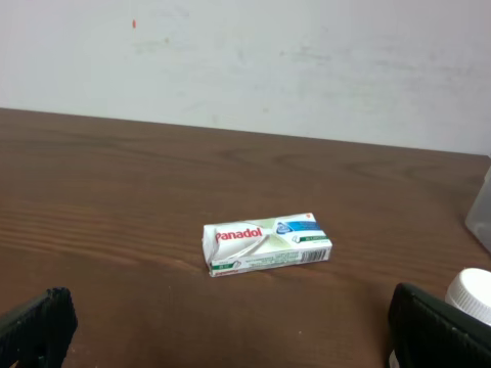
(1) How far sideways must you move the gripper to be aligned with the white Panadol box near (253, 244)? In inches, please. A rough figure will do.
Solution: To line the gripper up with the white Panadol box near (253, 244), it needs to move 1 inch right.
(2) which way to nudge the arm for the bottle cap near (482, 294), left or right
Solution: In the photo, the bottle cap near (482, 294) is found to the right of the gripper.
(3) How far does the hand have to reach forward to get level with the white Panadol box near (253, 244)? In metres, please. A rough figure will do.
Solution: The along-axis distance from the fingertips to the white Panadol box near (253, 244) works out to 0.19 metres.
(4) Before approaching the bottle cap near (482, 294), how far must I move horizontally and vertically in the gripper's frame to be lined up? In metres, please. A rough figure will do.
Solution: The alignment correction needed for the bottle cap near (482, 294) in the end effector's frame is 0.14 metres to the right and 0.06 metres down.
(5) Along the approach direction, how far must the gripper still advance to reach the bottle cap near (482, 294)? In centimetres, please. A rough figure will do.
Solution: The fingertips would come level with the bottle cap near (482, 294) after a forward move of 6 centimetres.
